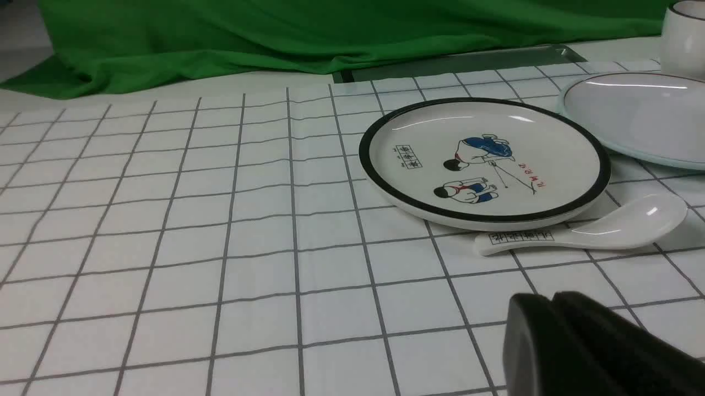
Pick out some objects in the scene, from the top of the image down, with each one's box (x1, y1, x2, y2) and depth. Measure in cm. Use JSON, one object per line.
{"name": "green cloth", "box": [0, 0, 670, 98], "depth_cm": 57.1}
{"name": "white plate with black rim", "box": [558, 72, 705, 170], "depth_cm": 46.1}
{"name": "white plate with black rim", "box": [359, 98, 610, 232], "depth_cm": 40.3}
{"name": "white ceramic spoon", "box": [475, 194, 687, 256], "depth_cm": 32.0}

